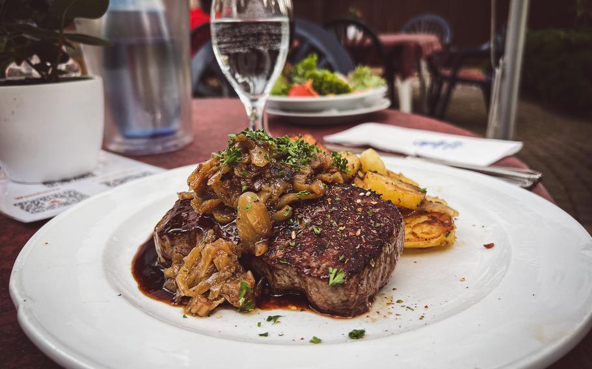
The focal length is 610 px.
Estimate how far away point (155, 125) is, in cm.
52.5
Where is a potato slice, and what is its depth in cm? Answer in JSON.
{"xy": [394, 190], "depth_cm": 38.3}
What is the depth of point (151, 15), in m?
0.492
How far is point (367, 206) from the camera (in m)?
0.355
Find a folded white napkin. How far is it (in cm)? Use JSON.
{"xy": [427, 144], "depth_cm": 50.2}
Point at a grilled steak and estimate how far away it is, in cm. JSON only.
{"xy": [313, 247], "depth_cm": 32.8}
